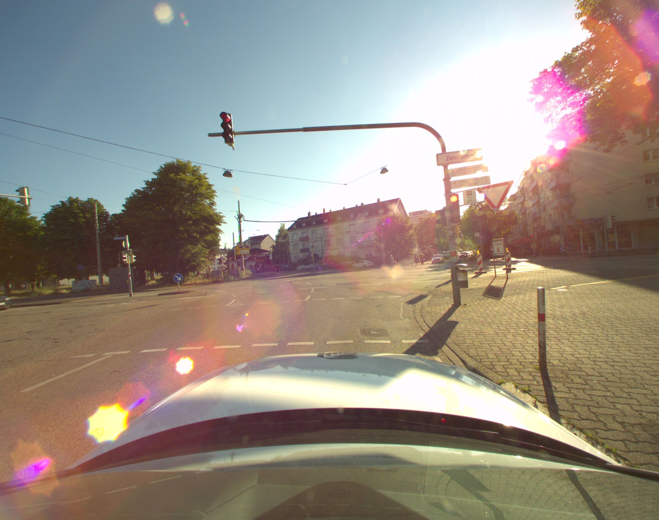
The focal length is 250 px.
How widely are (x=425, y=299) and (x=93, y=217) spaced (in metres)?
48.0

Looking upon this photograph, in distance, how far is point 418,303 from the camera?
7820mm

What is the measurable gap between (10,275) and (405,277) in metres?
52.8

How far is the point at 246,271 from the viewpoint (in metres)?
34.0

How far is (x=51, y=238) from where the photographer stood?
32.8 meters

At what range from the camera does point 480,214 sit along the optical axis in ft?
133

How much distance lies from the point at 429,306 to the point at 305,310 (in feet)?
11.9

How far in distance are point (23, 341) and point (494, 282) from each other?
50.0 ft

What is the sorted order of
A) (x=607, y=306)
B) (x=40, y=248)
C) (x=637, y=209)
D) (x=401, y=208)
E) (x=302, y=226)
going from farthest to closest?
(x=302, y=226) > (x=401, y=208) > (x=40, y=248) > (x=637, y=209) > (x=607, y=306)

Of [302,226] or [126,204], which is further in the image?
[302,226]

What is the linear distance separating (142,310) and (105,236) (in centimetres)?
3771

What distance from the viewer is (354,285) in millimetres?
12931

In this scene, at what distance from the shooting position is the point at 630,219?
29.2 meters

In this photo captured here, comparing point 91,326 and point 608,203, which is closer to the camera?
point 91,326

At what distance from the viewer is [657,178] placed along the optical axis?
2829 cm

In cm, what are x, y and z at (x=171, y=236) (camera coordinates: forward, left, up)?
(3111, 2046, 279)

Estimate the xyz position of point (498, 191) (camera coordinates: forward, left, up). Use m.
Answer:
(6.36, -4.24, 1.71)

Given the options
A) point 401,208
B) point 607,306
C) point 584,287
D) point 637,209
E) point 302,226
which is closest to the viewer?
point 607,306

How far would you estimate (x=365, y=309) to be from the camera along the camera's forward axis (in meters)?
7.18

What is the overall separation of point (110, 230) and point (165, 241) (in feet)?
50.0

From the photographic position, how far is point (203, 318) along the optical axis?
24.0 feet

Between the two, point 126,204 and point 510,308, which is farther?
point 126,204

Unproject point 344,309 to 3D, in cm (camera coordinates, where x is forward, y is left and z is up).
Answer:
(733, -32, -151)
